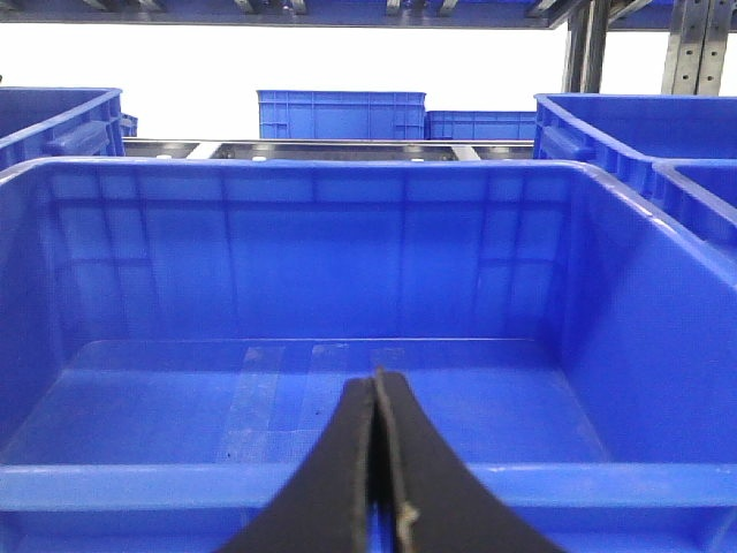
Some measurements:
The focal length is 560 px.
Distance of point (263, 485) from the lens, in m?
I'd say 0.153 m.

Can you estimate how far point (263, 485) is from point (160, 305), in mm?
It comes to 344 mm.

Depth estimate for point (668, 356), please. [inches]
11.9 in or so.

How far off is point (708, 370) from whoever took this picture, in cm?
Estimated at 26.9 cm.

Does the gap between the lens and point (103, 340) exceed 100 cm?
no

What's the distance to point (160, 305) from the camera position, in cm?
It's about 46.4 cm away.

